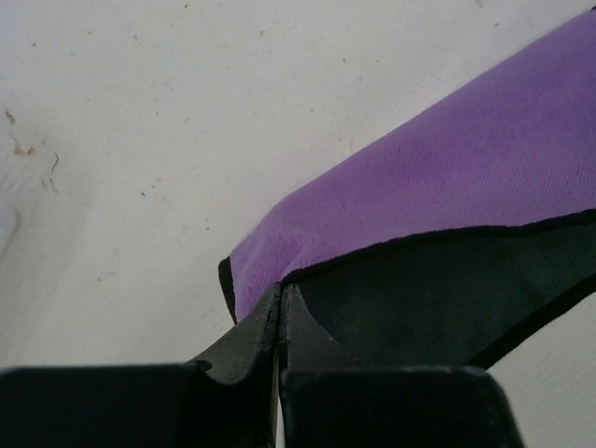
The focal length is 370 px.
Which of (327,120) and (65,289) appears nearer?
(327,120)

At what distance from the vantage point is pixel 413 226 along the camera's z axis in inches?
9.75

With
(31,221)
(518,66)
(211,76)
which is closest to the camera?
(518,66)

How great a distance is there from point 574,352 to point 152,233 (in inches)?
11.98

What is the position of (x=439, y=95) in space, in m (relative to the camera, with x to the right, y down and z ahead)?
(0.100, -0.091, 0.256)

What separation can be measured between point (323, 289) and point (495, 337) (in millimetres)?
117

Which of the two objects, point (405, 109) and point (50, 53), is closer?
point (405, 109)

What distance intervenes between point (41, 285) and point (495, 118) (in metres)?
0.379

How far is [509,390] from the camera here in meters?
0.228

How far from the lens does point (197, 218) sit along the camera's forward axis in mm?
283

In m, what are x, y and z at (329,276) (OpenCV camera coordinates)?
(0.022, 0.037, 0.261)

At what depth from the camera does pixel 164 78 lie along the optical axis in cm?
30.1

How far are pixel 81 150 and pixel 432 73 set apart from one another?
287 millimetres

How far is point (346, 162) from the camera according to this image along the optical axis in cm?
26.4

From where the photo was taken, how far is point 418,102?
0.258 m

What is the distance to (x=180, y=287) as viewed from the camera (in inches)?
11.05

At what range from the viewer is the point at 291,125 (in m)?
0.275

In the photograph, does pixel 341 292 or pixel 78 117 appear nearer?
pixel 341 292

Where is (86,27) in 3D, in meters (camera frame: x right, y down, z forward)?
(-0.185, -0.171, 0.322)

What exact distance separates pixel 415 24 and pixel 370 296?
0.199 m

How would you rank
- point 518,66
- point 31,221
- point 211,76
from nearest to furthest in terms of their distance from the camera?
point 518,66, point 211,76, point 31,221

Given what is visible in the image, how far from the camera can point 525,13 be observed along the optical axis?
0.249 meters

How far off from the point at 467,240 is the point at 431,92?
107 millimetres
